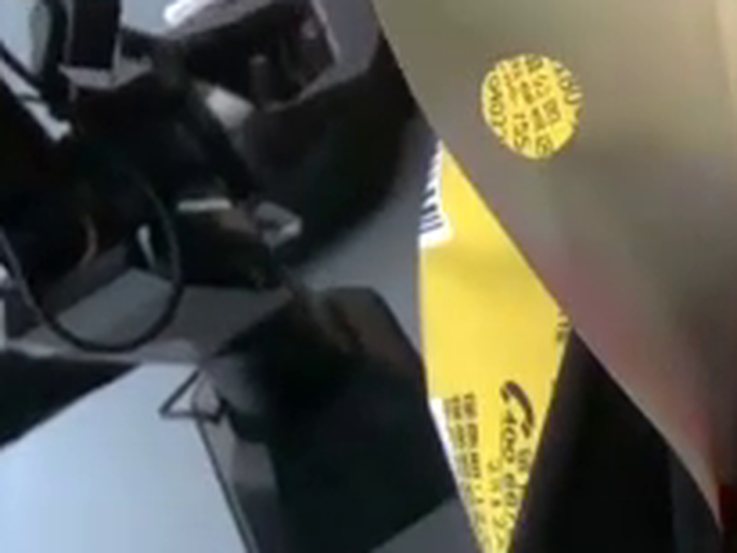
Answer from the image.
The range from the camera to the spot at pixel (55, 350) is 620 mm.
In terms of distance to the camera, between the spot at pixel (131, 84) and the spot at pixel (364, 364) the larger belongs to the spot at pixel (364, 364).
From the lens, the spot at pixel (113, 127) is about 598 mm away.
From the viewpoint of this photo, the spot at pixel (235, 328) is 668 mm away.
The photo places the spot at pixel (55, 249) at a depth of 597 mm.
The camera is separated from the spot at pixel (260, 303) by 667 mm.
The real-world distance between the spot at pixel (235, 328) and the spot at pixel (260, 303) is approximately 20 mm.
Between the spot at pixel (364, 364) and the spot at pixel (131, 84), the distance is 221 mm.
